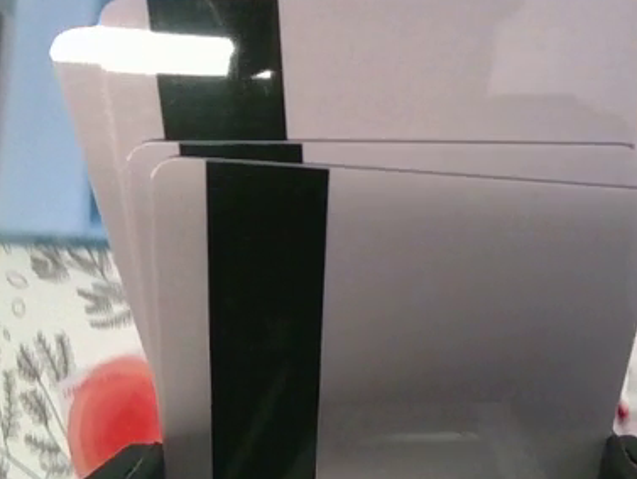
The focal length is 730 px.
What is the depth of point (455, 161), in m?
0.07
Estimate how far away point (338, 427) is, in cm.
8.6
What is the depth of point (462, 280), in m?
0.08
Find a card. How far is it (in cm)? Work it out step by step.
Location: (364, 334)
Endpoints: (160, 386), (614, 413)
Apparent size = sqrt((614 - 160)^2 + (413 - 386)^2) = 455 px
True size: about 5.3 cm
Depth = focal length * true size / apparent size = 730 * 5.3 / 455 = 8.5 cm
